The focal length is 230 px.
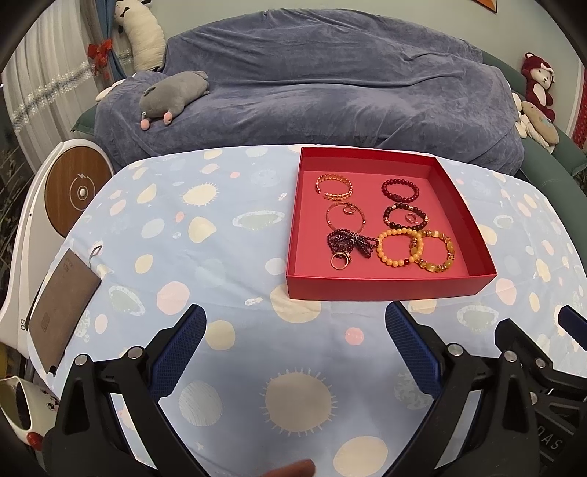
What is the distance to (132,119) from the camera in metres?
0.782

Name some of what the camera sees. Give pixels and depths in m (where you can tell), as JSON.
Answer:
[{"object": "dark red bead bracelet", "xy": [400, 190]}, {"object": "blue cover", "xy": [311, 83], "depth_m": 0.944}, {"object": "yellow bead bracelet", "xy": [398, 247]}, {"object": "tangled purple bead strand", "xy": [350, 241]}, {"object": "grey plush", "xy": [172, 94], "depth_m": 0.764}, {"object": "gold chain bracelet", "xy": [334, 186]}]

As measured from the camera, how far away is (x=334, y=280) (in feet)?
0.650

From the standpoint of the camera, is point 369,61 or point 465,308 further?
point 369,61

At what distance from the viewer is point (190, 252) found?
282mm

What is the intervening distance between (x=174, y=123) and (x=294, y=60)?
68.7 cm

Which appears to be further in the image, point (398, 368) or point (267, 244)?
point (267, 244)

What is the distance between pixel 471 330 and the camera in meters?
0.189

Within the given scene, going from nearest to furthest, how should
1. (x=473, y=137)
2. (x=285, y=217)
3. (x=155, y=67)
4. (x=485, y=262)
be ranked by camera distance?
(x=485, y=262)
(x=285, y=217)
(x=473, y=137)
(x=155, y=67)

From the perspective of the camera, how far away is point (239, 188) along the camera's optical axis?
0.368m

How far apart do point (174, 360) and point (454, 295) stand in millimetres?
278

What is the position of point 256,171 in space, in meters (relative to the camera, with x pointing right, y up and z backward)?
(-0.068, 0.121, -0.394)

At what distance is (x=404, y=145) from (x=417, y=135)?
7.7 centimetres

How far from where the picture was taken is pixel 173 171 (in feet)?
1.392

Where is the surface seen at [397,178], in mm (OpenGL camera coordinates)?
(183, 106, -362)

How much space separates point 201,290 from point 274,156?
29.6 centimetres

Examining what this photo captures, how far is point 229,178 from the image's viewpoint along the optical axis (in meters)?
0.388

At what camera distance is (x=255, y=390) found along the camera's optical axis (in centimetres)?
17.7
